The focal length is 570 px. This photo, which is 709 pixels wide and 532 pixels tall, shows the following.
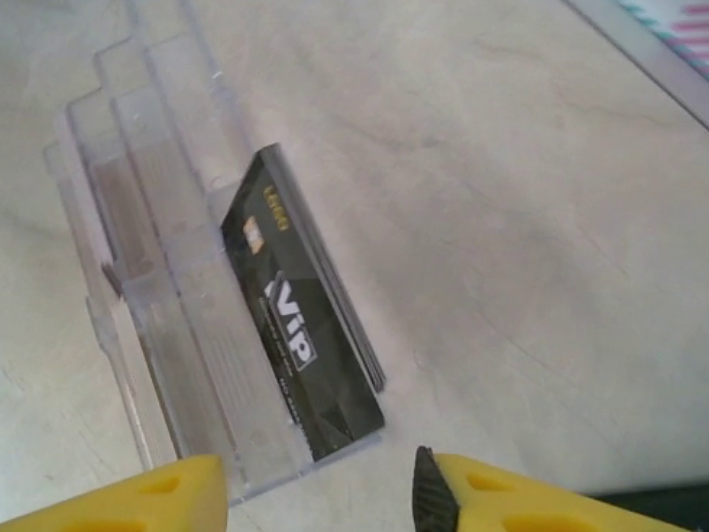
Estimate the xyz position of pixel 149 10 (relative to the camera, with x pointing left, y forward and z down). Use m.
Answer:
(0.127, 0.344, -0.158)

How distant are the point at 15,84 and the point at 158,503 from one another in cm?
34.5

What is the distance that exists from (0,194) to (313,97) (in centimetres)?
18.5

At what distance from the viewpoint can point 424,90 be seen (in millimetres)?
321

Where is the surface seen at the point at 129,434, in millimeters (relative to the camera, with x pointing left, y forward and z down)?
(108, 264, 81)

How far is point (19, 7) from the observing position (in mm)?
348

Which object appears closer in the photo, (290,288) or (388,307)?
(290,288)

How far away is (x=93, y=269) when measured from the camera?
0.291 metres

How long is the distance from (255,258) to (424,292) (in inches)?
4.53

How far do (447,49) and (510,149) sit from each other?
7.1cm

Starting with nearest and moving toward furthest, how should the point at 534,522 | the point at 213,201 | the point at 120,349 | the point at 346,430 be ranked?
1. the point at 534,522
2. the point at 346,430
3. the point at 120,349
4. the point at 213,201

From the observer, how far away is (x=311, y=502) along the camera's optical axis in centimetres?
25.4

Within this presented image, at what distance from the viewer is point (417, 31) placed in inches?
13.15

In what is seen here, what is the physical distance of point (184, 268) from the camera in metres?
0.290

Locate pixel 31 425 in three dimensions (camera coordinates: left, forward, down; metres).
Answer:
(0.159, 0.266, 0.079)

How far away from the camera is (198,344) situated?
277mm

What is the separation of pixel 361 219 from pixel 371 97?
74 millimetres

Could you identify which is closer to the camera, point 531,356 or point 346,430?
point 346,430

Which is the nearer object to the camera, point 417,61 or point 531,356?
point 531,356

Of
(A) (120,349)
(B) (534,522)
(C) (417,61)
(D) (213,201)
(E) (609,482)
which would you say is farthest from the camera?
(C) (417,61)

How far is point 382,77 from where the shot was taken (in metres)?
0.324

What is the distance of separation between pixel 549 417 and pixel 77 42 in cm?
33.9

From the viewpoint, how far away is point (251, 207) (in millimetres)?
190
